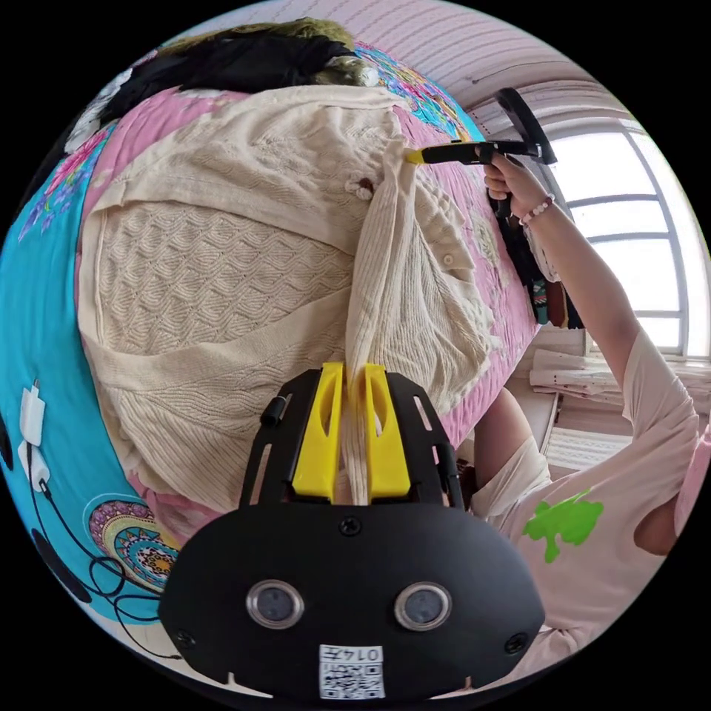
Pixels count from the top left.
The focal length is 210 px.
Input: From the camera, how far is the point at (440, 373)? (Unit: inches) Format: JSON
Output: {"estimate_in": 9.9}
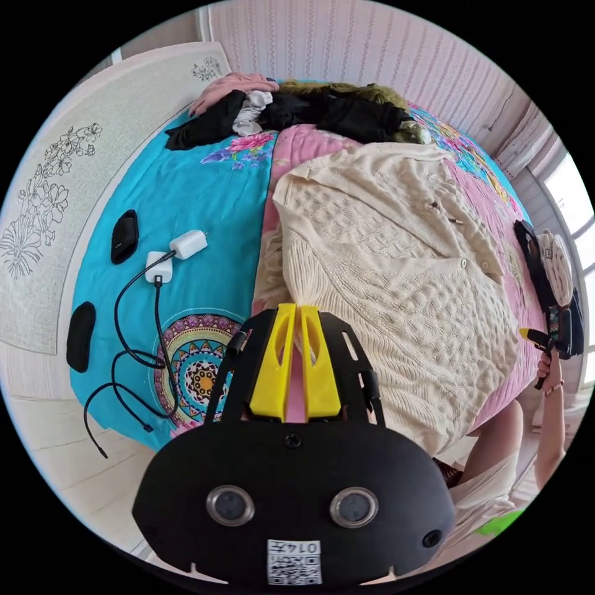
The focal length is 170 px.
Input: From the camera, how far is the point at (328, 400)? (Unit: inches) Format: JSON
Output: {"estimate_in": 2.5}
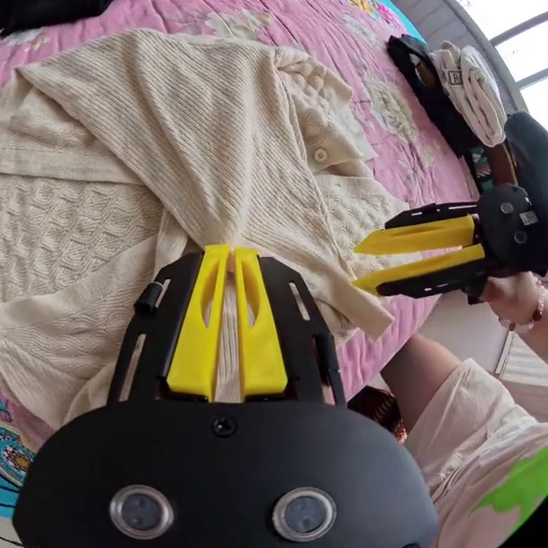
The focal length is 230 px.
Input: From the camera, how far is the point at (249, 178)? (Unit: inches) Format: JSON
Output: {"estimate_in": 8.8}
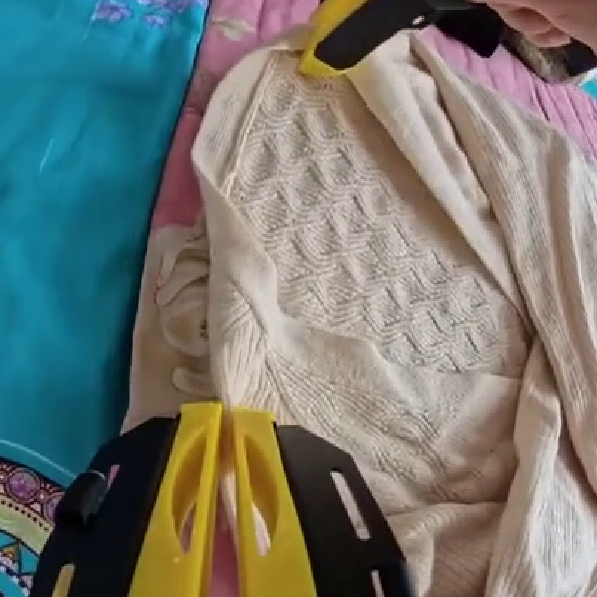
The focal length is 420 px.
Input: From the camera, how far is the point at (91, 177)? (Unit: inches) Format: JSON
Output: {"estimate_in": 9.4}
